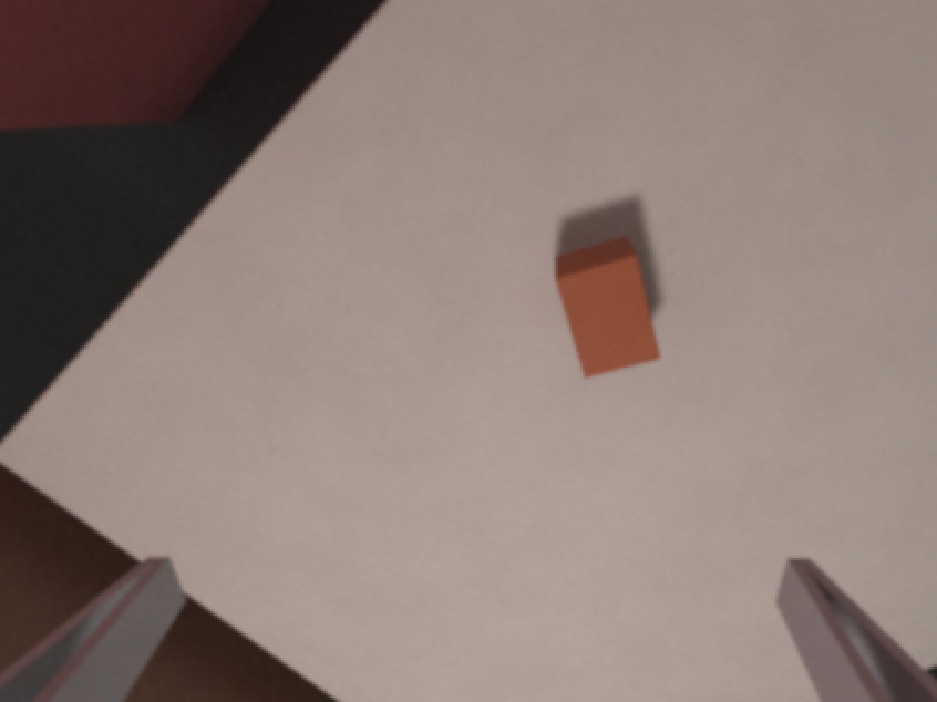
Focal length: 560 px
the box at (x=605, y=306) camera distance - 0.312 meters.
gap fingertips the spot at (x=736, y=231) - 0.307 meters.
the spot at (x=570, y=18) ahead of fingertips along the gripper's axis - 0.283 meters.
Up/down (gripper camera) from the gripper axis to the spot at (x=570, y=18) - Up.
